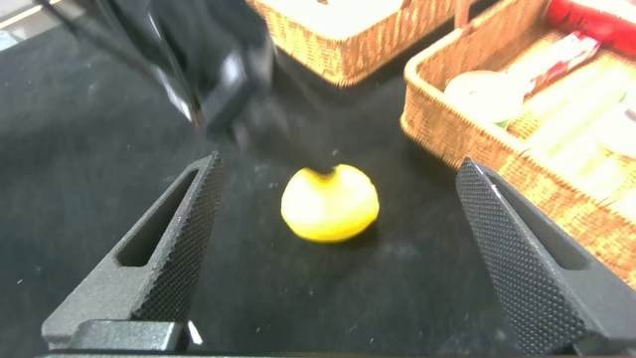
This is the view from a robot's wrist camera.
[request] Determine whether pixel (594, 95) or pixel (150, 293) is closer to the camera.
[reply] pixel (150, 293)
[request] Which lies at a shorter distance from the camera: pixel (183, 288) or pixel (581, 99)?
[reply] pixel (183, 288)
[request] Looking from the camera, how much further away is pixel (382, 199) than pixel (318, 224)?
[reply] 0.051 meters
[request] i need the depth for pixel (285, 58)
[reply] 0.457 meters
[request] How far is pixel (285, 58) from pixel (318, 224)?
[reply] 0.294 meters
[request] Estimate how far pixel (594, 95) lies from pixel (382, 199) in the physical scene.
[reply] 0.247 meters
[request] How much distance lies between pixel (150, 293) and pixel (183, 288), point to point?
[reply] 0.017 meters
